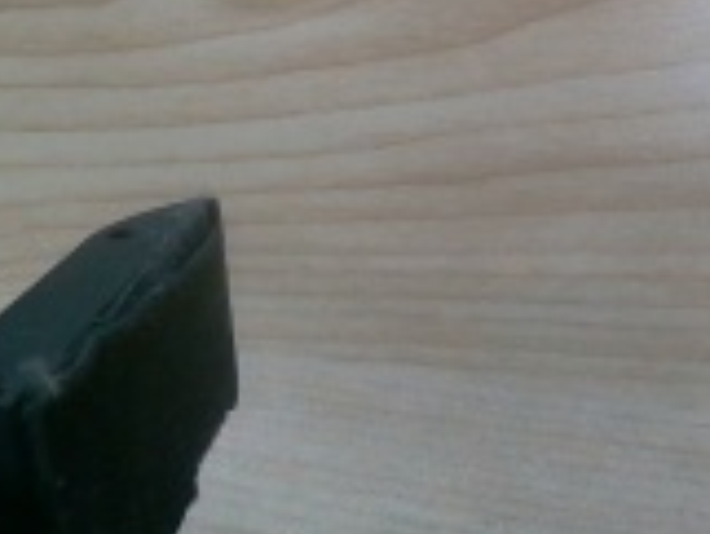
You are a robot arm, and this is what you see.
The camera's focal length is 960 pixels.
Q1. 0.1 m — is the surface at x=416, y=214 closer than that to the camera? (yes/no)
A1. no

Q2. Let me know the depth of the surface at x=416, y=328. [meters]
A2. 0.136

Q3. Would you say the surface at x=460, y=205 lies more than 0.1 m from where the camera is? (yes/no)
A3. yes

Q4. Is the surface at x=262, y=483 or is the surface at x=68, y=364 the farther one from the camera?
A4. surface at x=262, y=483

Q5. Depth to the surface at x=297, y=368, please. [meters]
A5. 0.138

